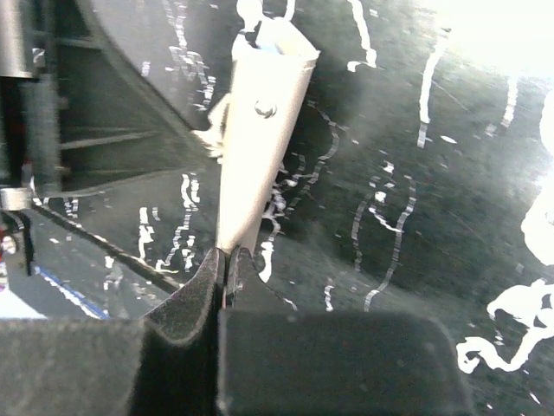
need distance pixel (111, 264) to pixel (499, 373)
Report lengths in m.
0.265
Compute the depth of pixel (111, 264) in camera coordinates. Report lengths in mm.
295
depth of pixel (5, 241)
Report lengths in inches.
14.2
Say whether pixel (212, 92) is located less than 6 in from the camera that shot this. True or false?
False.
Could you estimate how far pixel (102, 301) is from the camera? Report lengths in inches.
12.4
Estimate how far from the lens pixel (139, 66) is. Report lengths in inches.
8.7
